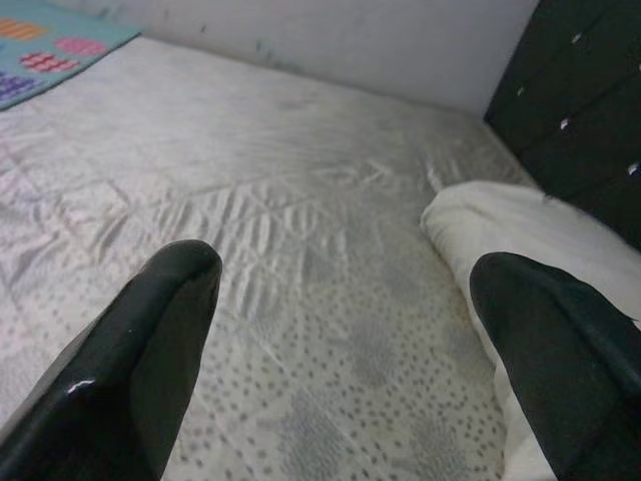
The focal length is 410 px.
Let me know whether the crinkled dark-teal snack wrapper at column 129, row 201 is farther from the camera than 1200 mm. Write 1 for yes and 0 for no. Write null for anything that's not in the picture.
null
Straight-line distance, point column 283, row 337 to the pillow at column 521, row 229? Tell me briefly. Write null for anything that's not in the picture.
Around 386 mm, point to point.
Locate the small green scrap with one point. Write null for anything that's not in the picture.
null
